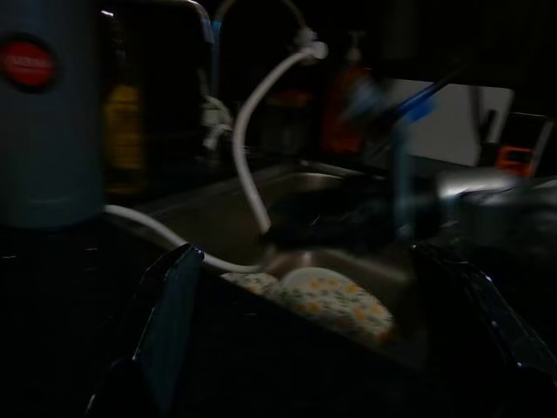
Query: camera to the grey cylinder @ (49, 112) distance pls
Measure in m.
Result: I'd say 0.333 m.
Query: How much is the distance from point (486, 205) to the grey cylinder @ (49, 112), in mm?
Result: Approximately 384 mm.
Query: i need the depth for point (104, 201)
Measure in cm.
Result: I'd say 42.3 cm.
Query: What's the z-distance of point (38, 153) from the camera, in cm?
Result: That's 34.0 cm.
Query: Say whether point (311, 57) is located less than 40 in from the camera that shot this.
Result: yes
